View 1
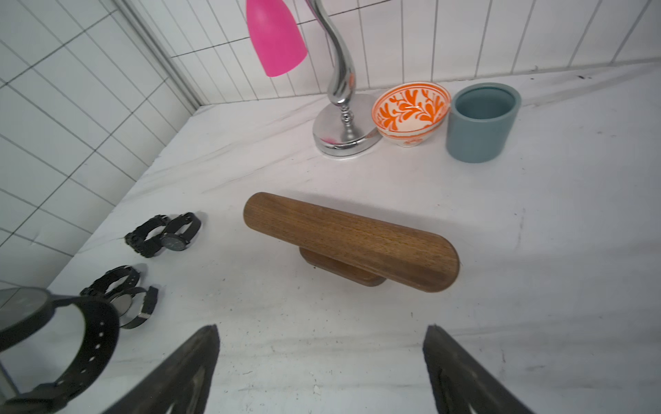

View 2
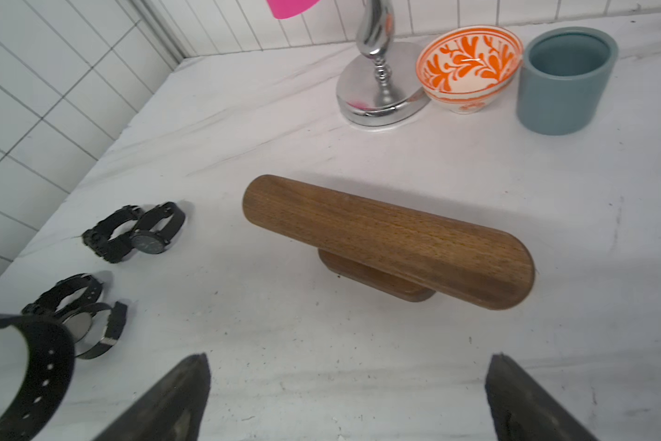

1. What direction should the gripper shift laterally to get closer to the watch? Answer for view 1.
left
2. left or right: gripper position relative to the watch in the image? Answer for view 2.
right
